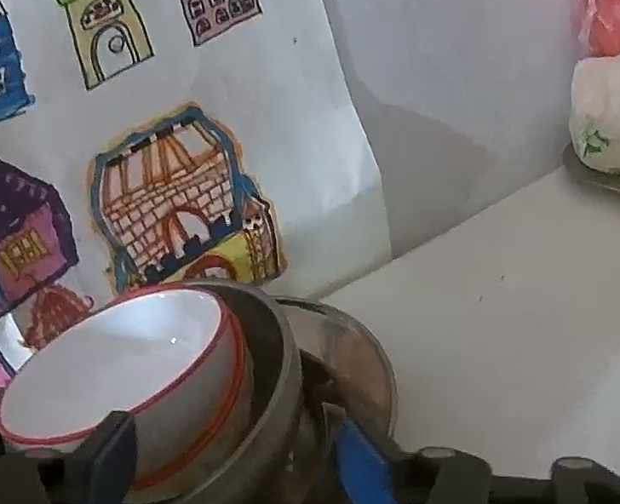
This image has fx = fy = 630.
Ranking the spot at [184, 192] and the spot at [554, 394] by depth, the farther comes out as the spot at [184, 192].
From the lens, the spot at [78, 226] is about 10.6 in away.
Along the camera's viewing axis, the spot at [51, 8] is 9.2 in out.
